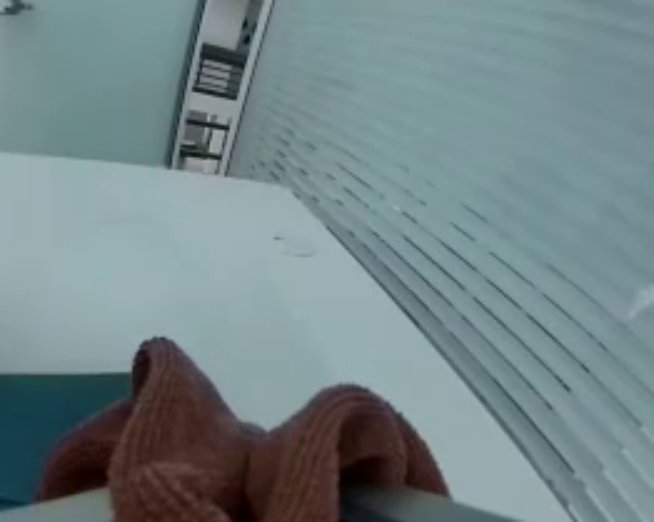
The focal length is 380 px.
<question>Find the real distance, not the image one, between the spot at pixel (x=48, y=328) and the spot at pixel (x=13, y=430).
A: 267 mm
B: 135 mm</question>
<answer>B</answer>
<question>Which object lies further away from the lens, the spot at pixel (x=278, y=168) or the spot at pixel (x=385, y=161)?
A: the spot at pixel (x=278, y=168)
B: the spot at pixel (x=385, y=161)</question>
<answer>A</answer>
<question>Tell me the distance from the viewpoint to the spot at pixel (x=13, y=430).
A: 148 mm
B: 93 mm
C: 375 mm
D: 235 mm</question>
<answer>B</answer>
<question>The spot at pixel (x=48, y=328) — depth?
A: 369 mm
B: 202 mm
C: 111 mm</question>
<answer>B</answer>
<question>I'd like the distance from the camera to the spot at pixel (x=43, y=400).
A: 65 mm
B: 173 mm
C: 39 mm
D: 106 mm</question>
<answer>D</answer>
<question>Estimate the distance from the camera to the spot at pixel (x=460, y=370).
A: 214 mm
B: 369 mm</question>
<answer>B</answer>
